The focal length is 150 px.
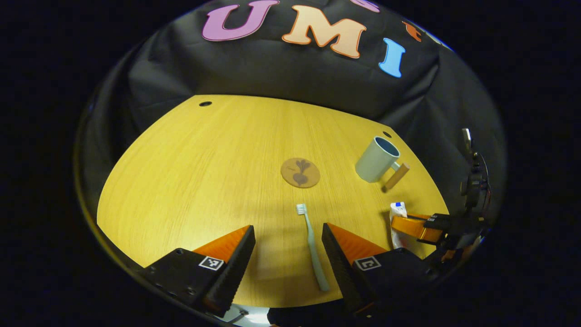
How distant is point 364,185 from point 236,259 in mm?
319

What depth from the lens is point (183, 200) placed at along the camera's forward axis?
0.197 m

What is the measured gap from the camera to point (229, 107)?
1.519ft

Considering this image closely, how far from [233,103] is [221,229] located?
51.0cm

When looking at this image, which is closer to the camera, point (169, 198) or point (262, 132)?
point (169, 198)

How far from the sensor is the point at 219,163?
0.903 ft

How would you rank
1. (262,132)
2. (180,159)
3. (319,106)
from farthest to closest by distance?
1. (319,106)
2. (262,132)
3. (180,159)

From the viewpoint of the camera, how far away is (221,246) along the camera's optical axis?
91 millimetres

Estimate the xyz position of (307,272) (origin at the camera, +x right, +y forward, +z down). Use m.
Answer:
(0.024, 0.159, 0.173)

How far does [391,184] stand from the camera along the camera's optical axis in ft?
0.879

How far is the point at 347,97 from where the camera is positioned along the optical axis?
579mm

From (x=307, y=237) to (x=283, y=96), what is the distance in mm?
612

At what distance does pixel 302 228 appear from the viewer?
21.5cm

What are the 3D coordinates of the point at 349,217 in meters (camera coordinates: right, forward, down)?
(0.112, 0.243, 0.107)

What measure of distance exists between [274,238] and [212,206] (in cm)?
11.7

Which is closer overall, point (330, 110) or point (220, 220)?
point (220, 220)

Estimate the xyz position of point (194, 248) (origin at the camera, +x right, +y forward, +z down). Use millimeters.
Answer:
(-141, 147, 135)

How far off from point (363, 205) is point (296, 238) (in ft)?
0.536

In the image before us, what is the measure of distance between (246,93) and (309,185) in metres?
0.539

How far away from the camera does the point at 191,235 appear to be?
0.160 meters

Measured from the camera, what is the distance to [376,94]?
0.541 m

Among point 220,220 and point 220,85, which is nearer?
point 220,220

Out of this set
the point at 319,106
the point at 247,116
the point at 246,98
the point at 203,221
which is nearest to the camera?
the point at 203,221
